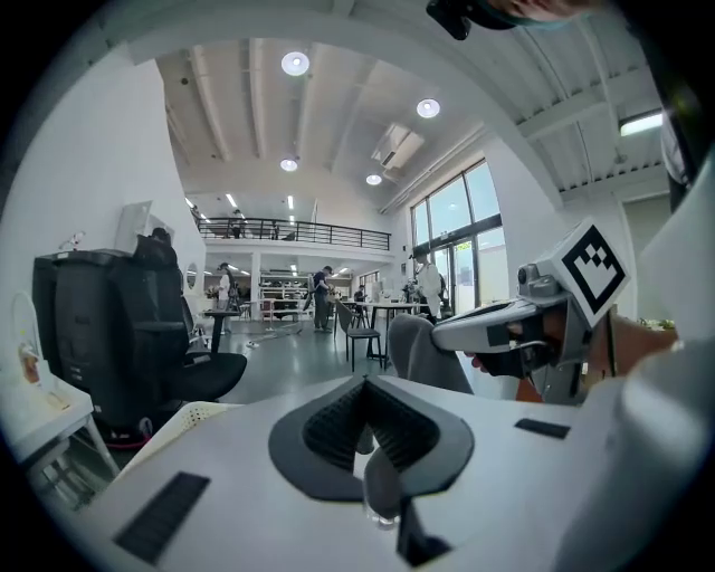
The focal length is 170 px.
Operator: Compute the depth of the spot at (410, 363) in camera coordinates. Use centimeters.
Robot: 16.5 cm
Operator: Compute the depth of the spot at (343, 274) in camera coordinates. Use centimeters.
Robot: 693.9 cm
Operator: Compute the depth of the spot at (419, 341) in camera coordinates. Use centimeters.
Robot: 16.5 cm
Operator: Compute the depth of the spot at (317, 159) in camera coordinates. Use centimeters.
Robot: 512.9 cm
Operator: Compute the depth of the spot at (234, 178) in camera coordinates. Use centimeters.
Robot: 461.8 cm
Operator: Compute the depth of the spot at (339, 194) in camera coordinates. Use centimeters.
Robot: 600.5 cm
